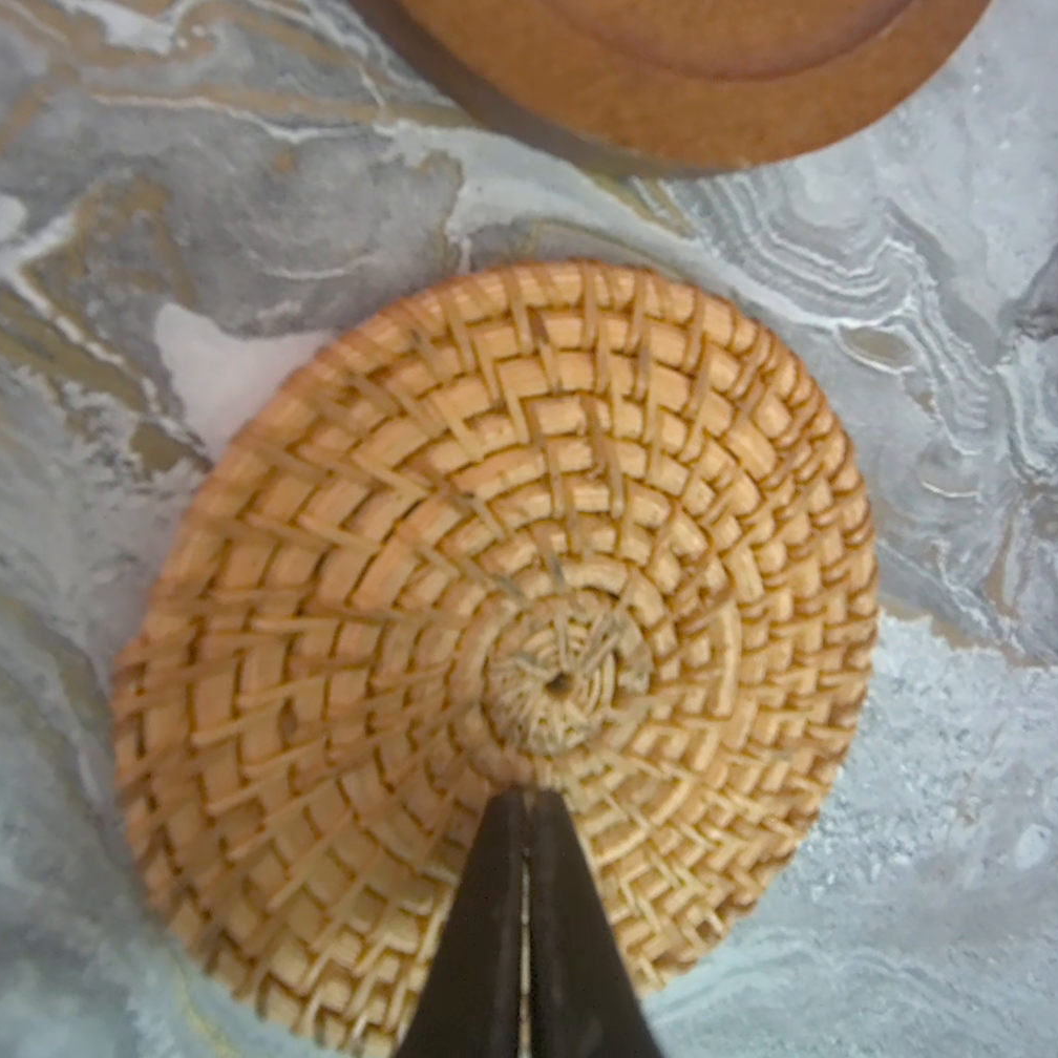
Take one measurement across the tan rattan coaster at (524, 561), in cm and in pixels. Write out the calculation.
True size: about 10.6 cm
Edges: (116, 738), (873, 557)
Size in the image = sqrt((873 - 116)^2 + (738 - 557)^2) = 778 px
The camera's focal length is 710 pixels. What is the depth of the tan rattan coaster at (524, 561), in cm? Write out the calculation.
Distance = focal length * true size / size in the image = 710 * 10.6 / 778 = 9.7 cm
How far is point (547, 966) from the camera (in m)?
0.065
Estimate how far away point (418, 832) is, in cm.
9.2
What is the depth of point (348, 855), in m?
0.089
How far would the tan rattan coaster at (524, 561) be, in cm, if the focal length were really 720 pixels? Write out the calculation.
Distance = focal length * true size / size in the image = 720 * 10.6 / 778 = 9.8 cm
